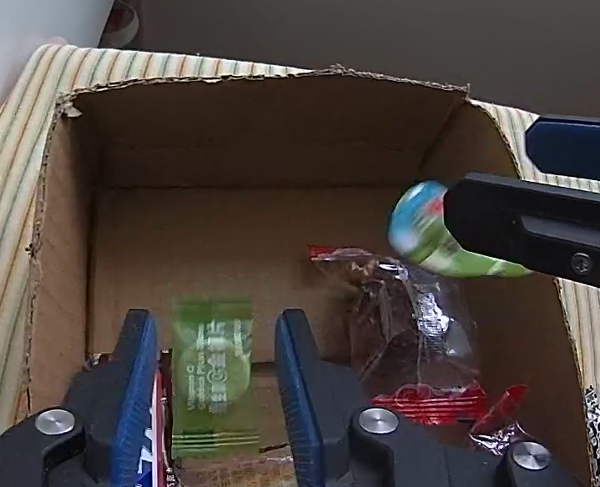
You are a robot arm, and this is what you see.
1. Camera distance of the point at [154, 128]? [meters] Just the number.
0.182
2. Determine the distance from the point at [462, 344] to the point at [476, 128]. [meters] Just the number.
0.085
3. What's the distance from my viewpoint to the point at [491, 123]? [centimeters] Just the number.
18.8
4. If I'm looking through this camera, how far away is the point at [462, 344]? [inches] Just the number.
6.9
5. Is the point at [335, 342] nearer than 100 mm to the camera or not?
no
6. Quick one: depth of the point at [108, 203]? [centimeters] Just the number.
20.1
